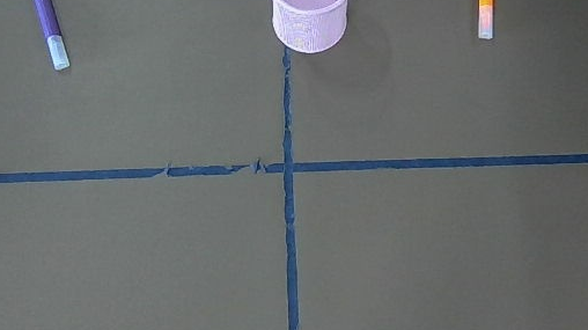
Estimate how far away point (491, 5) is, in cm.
92.0
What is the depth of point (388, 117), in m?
0.86
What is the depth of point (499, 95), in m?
0.88
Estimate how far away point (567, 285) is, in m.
0.80
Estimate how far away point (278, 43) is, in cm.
89.1
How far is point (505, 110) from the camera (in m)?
0.87
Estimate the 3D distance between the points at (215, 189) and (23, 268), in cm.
19.9
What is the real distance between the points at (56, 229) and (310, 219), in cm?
25.6
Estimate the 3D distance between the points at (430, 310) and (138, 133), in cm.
35.0
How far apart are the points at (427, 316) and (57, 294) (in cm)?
36.1
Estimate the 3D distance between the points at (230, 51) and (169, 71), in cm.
7.0
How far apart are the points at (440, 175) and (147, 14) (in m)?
0.37
